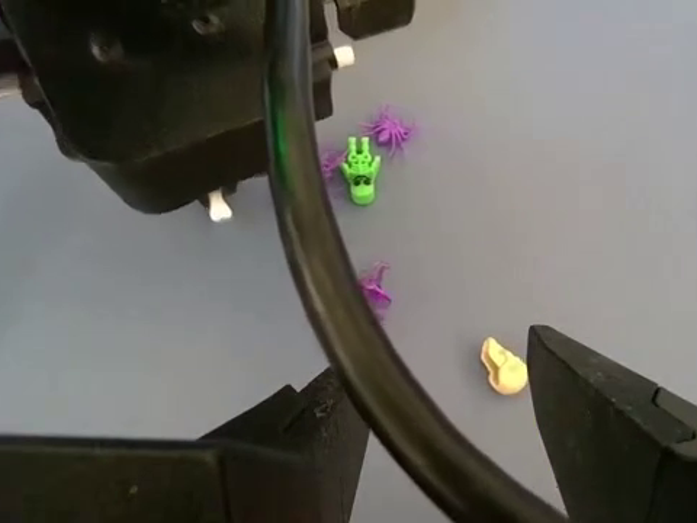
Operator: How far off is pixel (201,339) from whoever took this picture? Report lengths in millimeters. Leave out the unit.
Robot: 205
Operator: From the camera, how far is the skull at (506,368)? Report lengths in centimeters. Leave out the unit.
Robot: 19.0
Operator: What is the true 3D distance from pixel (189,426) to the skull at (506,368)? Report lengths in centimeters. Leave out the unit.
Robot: 12.9
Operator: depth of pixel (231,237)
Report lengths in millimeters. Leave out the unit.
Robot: 224
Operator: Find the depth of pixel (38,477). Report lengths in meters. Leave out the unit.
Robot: 0.038
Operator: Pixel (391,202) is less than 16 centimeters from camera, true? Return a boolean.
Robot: false
